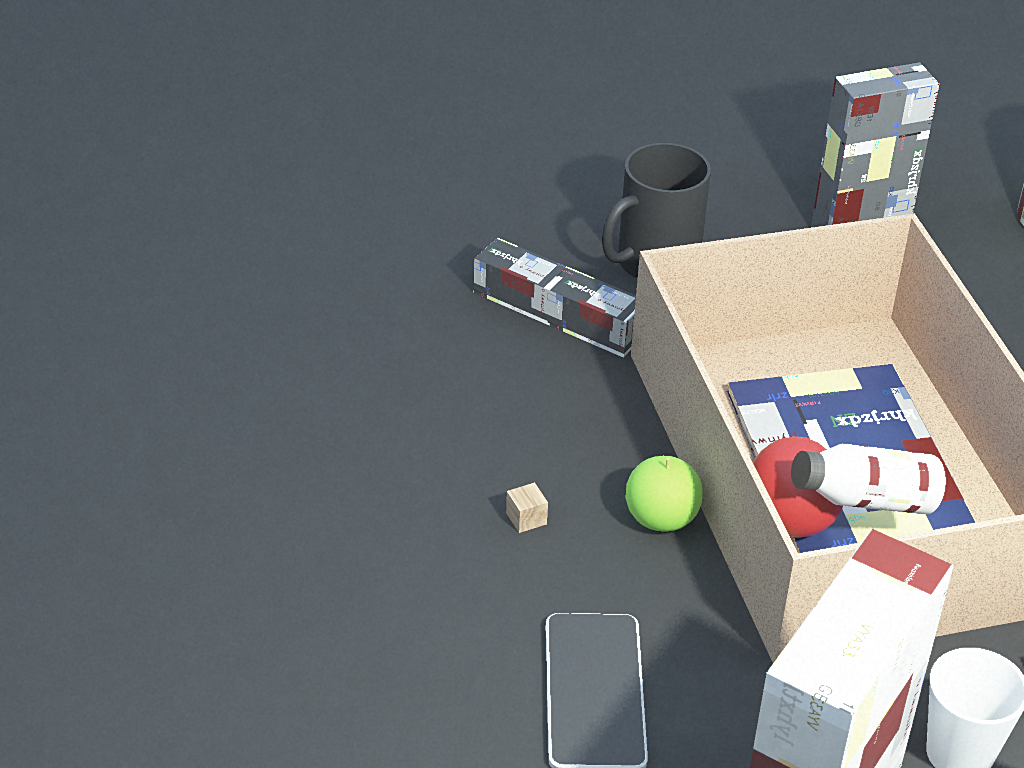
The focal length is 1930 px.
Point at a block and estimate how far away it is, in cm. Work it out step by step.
Position in the image: (526, 507)
Edge pixels: (520, 487), (533, 527)
Span in pixels = sqrt((533 - 520)**2 + (527 - 487)**2) = 42 px
True span ~ 3.4 cm
Distance from the camera = focal length * true span / span in pixels = 1930 * 3.4 / 42 = 156.2 cm
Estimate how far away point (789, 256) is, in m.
1.729
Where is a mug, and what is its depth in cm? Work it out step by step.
Position in the image: (658, 208)
Edge pixels: (613, 206), (705, 216)
Span in pixels = sqrt((705 - 613)**2 + (216 - 206)**2) = 93 px
True span ~ 9.1 cm
Distance from the camera = focal length * true span / span in pixels = 1930 * 9.1 / 93 = 188.8 cm
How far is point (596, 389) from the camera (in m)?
1.730
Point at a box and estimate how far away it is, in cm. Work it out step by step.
Position in the image: (875, 144)
Edge pixels: (825, 138), (924, 154)
Span in pixels = sqrt((924 - 825)**2 + (154 - 138)**2) = 100 px
True span ~ 9.9 cm
Distance from the camera = focal length * true span / span in pixels = 1930 * 9.9 / 100 = 191.1 cm
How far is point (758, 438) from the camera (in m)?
1.666
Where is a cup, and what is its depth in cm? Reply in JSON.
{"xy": [973, 696], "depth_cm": 142.9}
